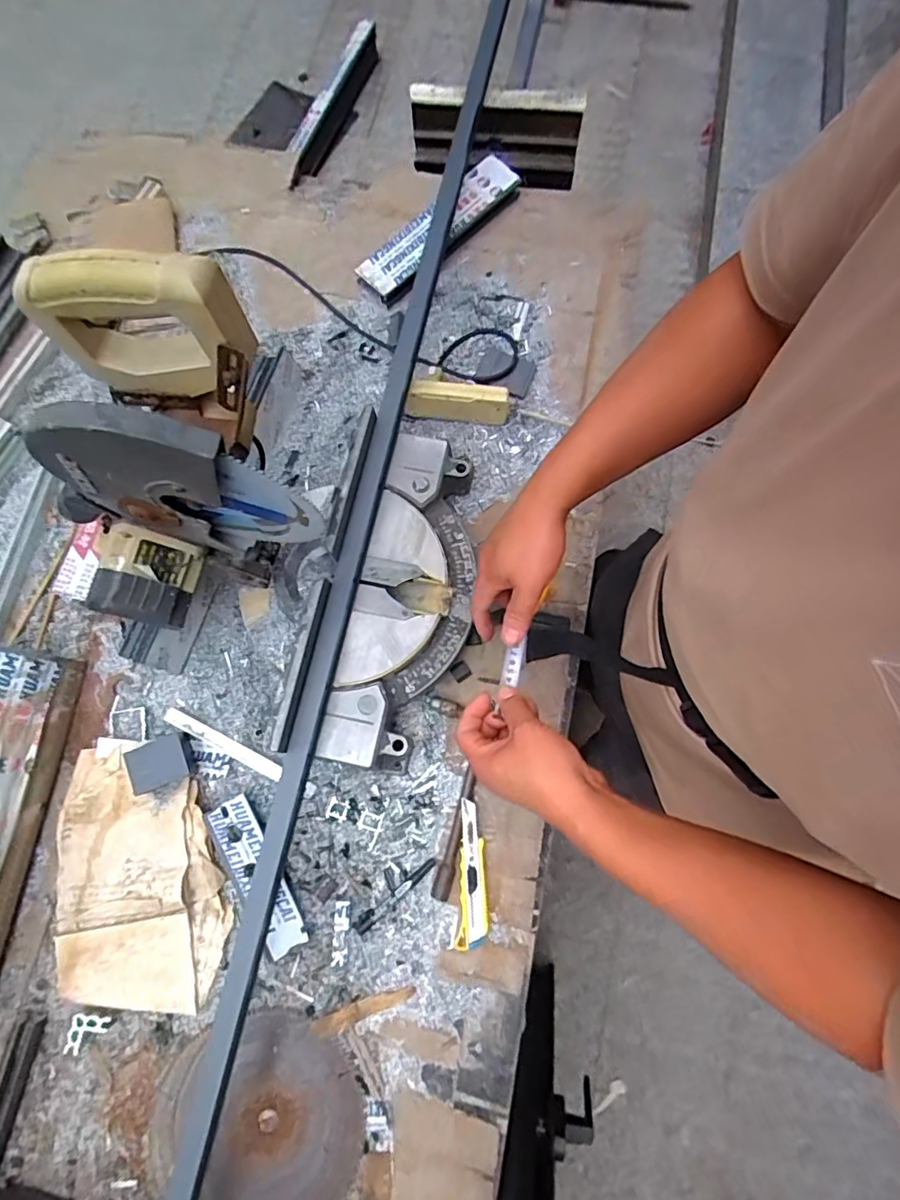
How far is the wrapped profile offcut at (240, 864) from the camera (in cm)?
73.1
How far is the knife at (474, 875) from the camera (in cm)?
73.0
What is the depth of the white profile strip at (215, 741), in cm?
77.9
